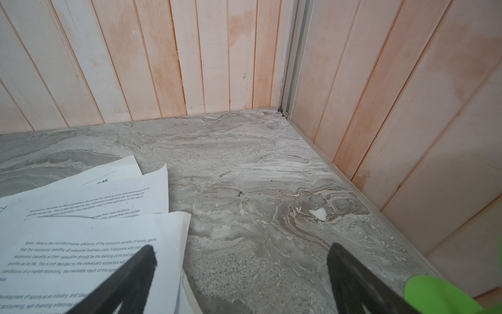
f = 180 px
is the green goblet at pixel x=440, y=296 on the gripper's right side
yes
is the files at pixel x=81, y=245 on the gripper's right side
no
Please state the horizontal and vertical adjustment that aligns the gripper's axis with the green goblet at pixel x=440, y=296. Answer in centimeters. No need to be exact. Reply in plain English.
The sideways and vertical offset from the gripper's axis to the green goblet at pixel x=440, y=296 is 19 cm to the right and 10 cm down.
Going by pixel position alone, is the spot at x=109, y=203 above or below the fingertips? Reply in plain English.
The spot at x=109, y=203 appears above the fingertips in the 2D image.
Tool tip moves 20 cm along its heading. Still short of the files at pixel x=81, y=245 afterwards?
no
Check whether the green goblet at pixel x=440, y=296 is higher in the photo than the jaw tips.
No.
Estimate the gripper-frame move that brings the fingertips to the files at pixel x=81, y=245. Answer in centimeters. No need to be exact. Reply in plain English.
The TCP reaches the files at pixel x=81, y=245 after a tool-frame translation of 17 cm to the left, 8 cm down and 7 cm forward.
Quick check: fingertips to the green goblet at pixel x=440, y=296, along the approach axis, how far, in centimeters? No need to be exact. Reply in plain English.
The axial distance from the jaws to the green goblet at pixel x=440, y=296 is 3 cm.
